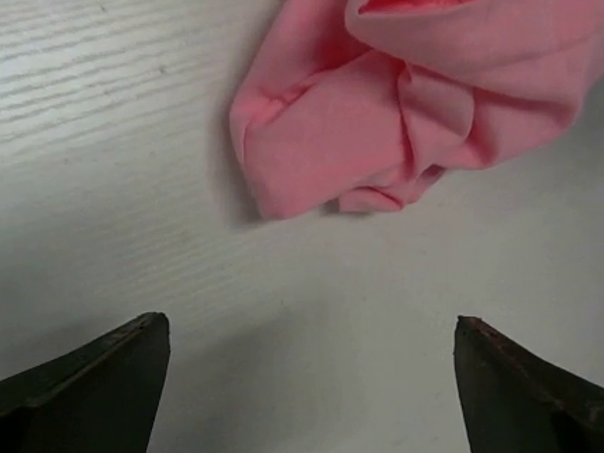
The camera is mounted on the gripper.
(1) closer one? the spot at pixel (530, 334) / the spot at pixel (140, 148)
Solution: The spot at pixel (140, 148)
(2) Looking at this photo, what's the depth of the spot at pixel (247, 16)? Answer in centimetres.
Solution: Around 21.9 cm
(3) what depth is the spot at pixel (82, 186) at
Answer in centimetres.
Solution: Around 19.8 cm
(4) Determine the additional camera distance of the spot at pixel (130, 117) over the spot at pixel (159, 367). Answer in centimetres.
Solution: Around 5.7 cm
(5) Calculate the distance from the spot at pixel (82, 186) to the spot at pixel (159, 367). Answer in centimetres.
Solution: Around 8.3 cm
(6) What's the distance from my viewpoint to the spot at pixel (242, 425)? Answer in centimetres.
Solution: Around 23.4 cm
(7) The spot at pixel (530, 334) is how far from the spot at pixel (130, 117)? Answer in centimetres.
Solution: Around 24.5 cm
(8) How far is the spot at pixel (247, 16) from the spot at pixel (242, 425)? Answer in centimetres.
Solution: Around 16.7 cm
